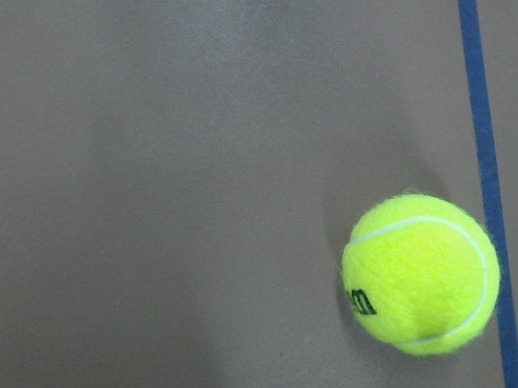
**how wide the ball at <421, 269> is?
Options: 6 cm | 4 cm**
6 cm

